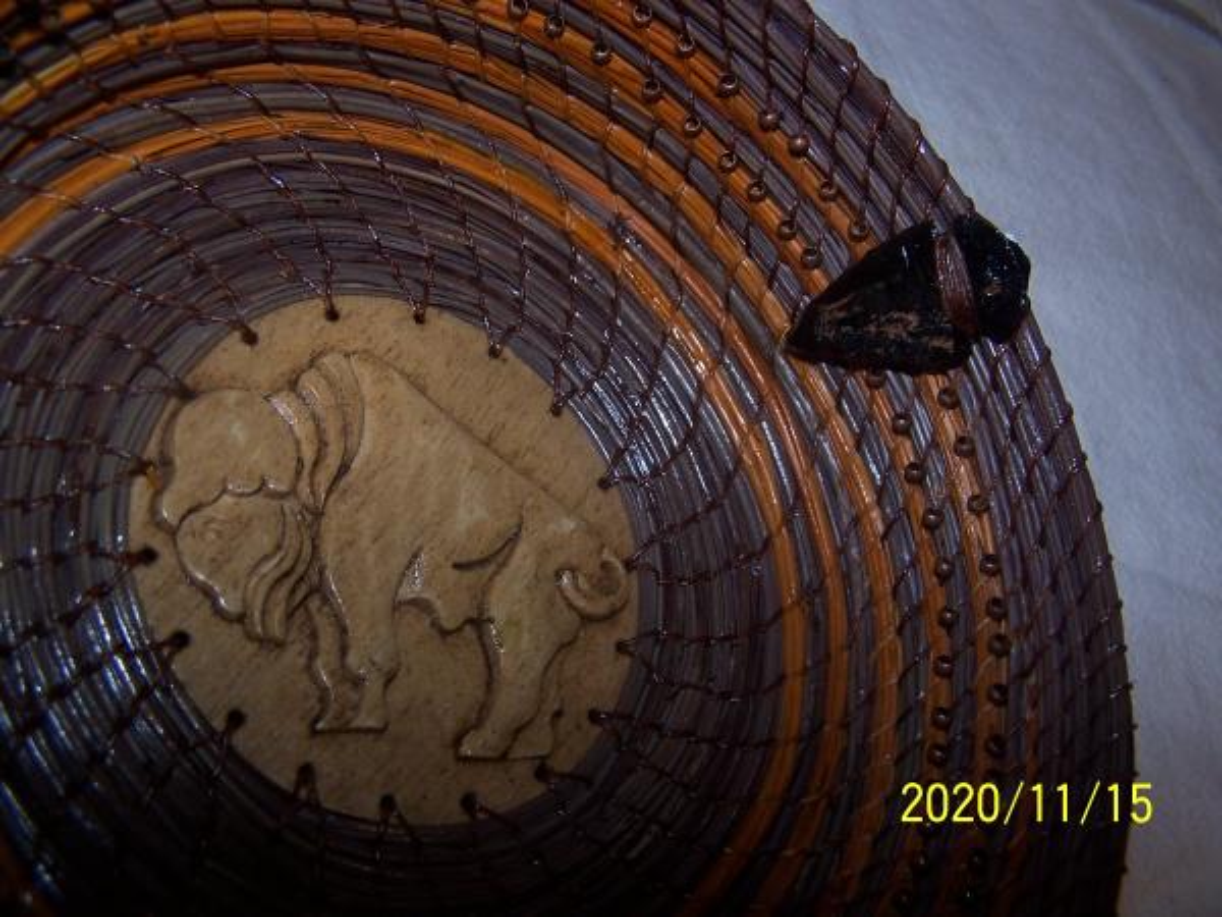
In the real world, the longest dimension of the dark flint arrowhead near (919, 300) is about 1.4 in.
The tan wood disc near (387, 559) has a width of 3.1 in.
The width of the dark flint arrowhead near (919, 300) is 0.8 in.
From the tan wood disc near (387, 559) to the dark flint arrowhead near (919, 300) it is 3.3 in.
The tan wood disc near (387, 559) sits 10.2 in from the camera.
